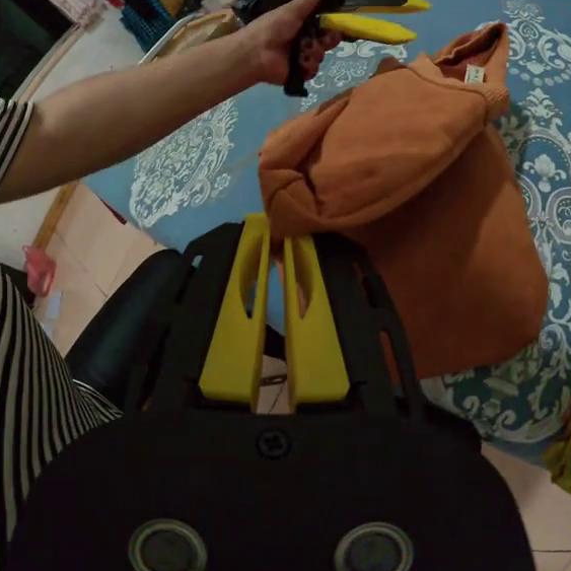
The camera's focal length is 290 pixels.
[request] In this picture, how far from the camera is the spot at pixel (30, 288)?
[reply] approx. 2.36 m
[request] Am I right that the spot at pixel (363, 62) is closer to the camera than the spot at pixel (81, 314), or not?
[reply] yes
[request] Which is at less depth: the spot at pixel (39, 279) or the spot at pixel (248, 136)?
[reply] the spot at pixel (248, 136)
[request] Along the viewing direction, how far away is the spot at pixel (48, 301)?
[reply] approx. 2.40 m
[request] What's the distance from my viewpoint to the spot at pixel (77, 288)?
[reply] approx. 2.16 m
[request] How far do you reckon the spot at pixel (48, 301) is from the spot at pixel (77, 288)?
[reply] approx. 0.70 m
